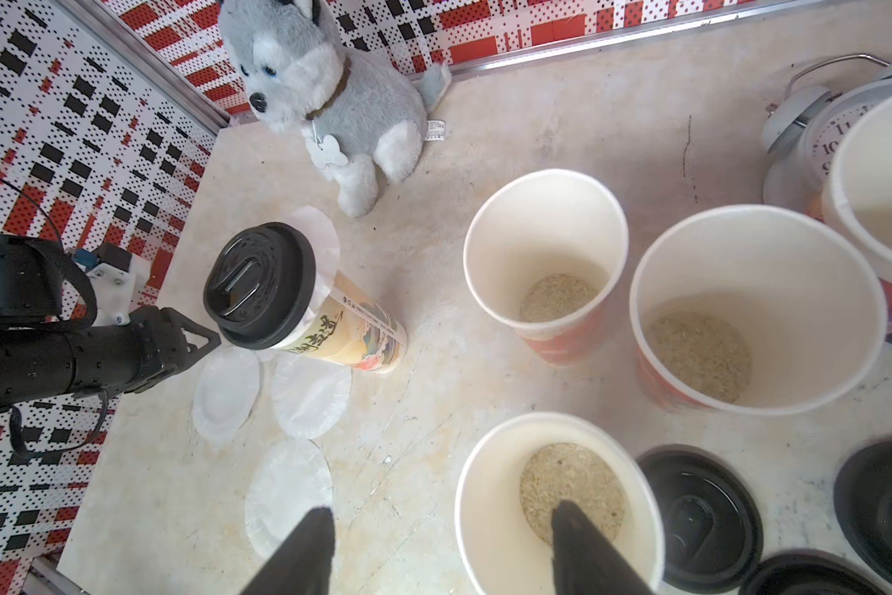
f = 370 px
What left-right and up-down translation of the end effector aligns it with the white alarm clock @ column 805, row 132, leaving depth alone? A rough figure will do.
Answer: right by 11 inches, then up by 3 inches
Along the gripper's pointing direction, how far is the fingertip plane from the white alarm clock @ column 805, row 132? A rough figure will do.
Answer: around 10 inches
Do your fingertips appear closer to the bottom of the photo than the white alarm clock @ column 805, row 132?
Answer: yes
